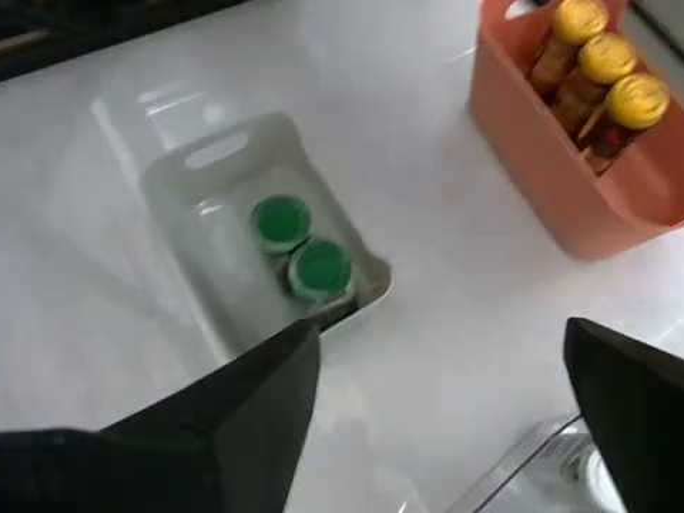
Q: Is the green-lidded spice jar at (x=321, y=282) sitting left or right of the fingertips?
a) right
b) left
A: b
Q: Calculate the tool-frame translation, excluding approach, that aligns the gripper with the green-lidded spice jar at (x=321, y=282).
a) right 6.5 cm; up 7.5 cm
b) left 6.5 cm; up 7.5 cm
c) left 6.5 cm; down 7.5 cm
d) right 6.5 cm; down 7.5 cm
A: c
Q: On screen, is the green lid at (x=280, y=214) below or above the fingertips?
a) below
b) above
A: b
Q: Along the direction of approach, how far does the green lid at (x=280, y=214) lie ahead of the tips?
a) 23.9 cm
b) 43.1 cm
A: a
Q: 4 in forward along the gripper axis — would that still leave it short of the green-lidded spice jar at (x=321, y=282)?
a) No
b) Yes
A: b
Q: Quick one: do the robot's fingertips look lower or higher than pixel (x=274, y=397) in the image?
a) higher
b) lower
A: a
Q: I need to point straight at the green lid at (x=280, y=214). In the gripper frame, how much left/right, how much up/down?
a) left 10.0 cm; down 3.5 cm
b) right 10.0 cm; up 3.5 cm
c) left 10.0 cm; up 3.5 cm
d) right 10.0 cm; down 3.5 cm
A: a
